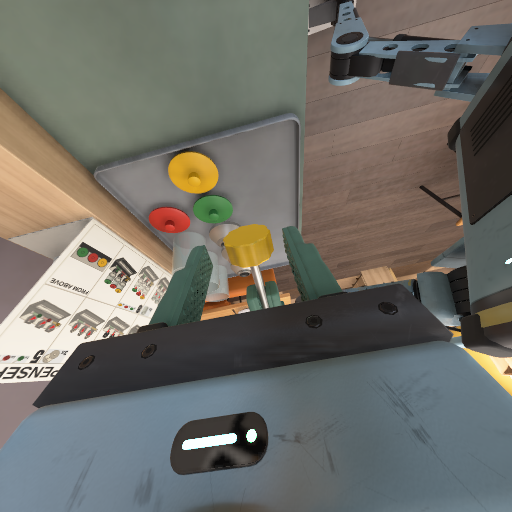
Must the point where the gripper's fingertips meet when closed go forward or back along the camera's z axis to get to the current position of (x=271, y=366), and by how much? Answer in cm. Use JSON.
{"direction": "back", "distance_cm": 10.2}

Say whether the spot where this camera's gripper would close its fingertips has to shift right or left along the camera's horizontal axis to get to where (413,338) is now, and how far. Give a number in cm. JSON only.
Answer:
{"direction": "right", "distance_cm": 4.5}

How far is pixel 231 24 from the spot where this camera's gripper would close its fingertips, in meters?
0.33

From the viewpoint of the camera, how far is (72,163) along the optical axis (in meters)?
0.38

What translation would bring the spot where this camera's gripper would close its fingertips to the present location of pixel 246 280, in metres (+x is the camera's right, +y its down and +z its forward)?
(-0.038, 0.124, 0.819)

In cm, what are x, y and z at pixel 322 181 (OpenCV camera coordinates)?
(50.4, -56.5, 153.4)

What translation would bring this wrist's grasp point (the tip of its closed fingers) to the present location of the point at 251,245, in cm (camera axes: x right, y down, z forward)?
(0.4, -0.1, -1.1)

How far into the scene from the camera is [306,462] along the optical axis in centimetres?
3.4

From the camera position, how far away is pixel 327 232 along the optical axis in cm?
215.6

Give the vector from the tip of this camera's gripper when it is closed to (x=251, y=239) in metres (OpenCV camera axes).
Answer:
(0.004, -0.006, -0.006)

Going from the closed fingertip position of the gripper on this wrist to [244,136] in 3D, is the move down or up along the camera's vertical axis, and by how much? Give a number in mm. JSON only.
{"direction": "up", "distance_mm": 228}

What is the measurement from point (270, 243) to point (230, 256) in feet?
0.11

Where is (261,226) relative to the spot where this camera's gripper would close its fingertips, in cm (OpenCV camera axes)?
(1.2, -1.8, 1.0)

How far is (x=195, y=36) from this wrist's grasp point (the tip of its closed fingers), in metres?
0.33

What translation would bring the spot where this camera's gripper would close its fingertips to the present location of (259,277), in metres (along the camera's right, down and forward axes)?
(0.011, 0.025, 0.022)

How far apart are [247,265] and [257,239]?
0.02 meters

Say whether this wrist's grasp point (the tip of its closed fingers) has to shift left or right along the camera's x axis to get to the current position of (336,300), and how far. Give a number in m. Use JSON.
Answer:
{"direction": "right", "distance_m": 0.032}

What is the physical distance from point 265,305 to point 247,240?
7.5cm

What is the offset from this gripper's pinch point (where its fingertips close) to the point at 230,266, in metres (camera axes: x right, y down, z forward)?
(-0.098, 0.050, 0.685)

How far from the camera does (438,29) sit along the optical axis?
0.89 m
